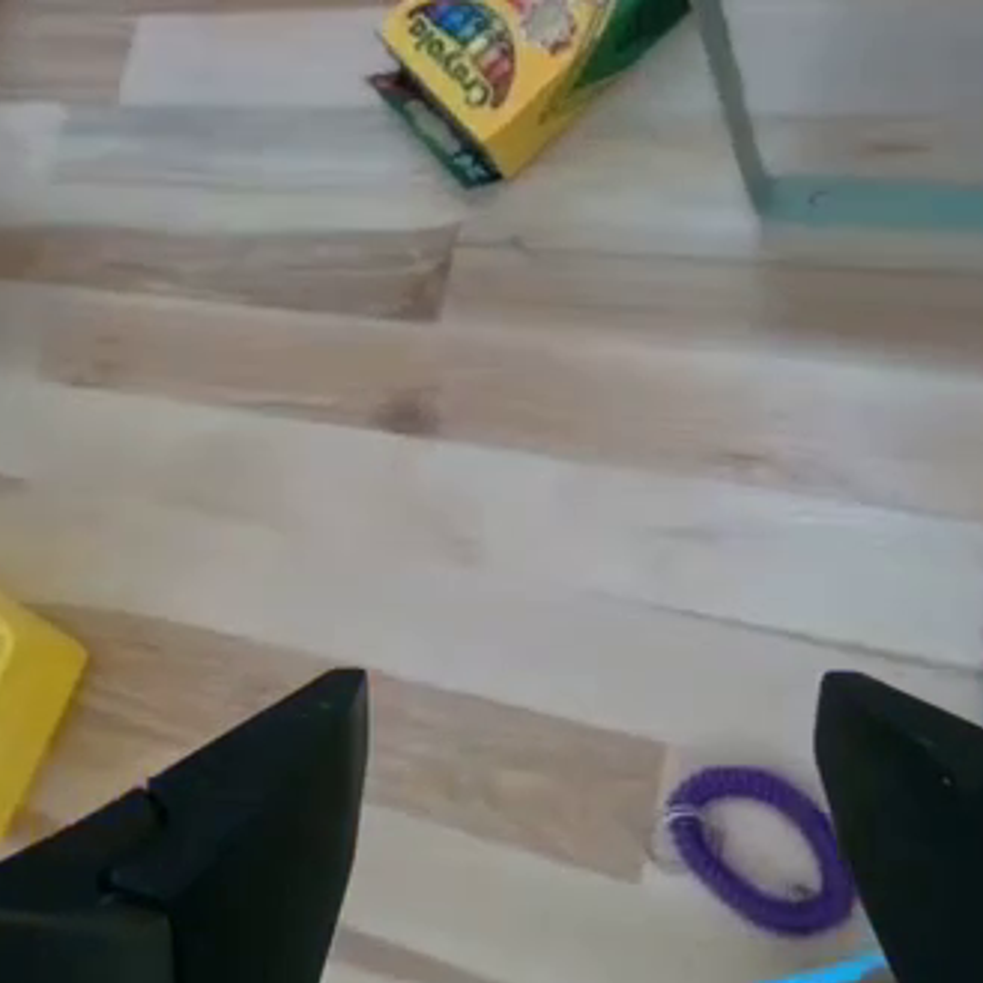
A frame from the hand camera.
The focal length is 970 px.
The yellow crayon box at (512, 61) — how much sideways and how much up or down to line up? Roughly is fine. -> Left: 0in; up: 4in
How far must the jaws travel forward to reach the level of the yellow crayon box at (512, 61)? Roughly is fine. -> 11in
